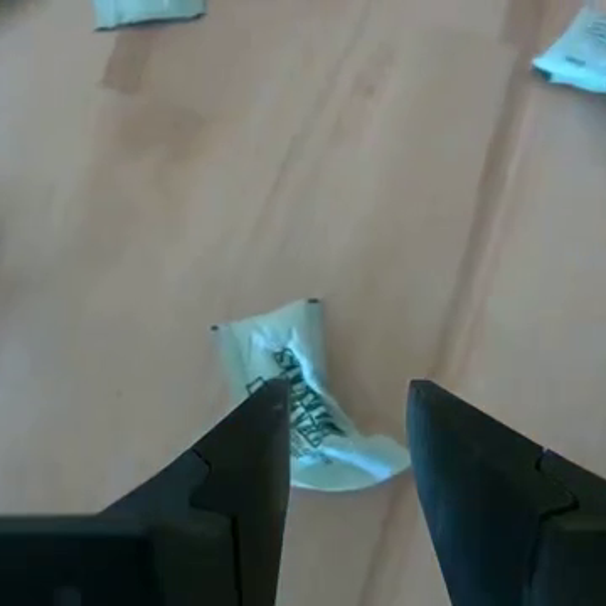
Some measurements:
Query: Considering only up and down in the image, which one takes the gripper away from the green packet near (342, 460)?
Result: Up
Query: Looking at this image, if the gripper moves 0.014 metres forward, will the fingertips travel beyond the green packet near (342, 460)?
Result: No
